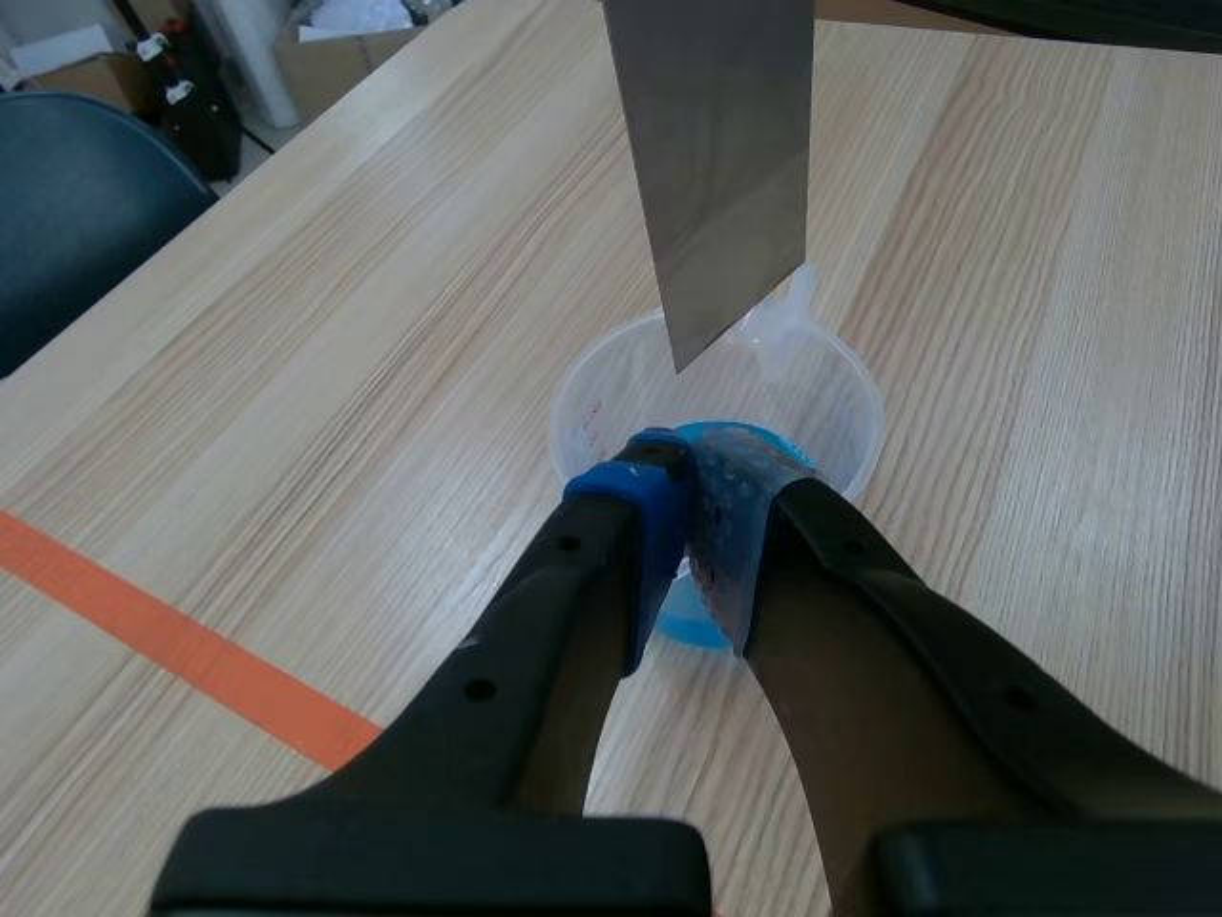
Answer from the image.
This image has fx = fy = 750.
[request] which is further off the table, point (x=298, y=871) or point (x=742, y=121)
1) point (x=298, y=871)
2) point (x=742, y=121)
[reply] 1
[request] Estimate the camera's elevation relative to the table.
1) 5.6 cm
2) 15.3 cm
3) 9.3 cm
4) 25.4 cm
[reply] 4
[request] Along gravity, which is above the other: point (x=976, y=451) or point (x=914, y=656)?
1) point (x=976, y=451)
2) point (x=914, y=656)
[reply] 2
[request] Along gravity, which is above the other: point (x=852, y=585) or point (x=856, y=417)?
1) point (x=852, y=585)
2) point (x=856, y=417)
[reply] 1
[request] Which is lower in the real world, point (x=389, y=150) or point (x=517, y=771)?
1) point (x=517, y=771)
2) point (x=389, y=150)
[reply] 2
